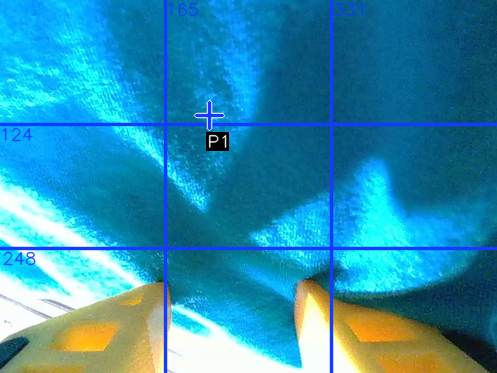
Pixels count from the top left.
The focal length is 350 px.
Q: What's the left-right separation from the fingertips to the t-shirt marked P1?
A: 5 millimetres to the left
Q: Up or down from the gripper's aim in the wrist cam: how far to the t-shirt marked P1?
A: 52 millimetres up
